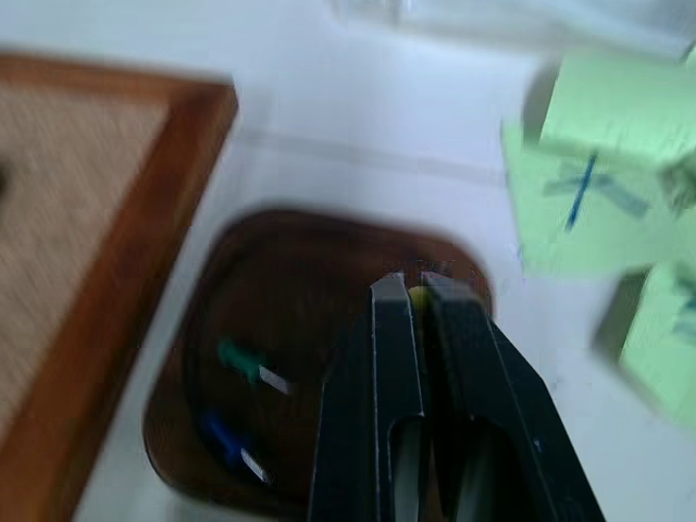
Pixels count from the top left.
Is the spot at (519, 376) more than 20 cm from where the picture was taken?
No.
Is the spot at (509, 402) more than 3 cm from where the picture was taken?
Yes.
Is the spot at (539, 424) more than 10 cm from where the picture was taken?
No.
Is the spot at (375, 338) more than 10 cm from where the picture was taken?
No.
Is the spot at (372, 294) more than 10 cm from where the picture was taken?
No.
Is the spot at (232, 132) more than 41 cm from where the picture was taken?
No.
